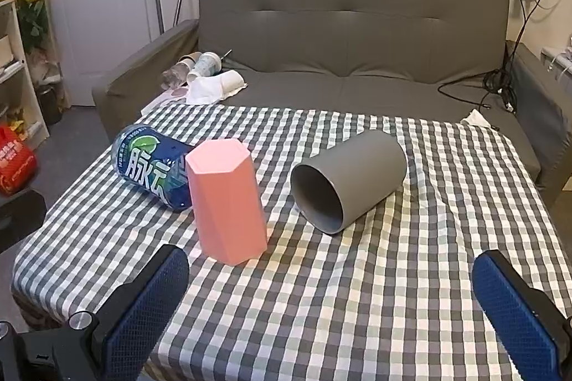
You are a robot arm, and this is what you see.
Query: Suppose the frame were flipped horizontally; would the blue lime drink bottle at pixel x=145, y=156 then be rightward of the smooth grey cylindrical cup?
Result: Yes
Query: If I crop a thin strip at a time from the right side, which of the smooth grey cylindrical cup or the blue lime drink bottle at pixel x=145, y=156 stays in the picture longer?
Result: The blue lime drink bottle
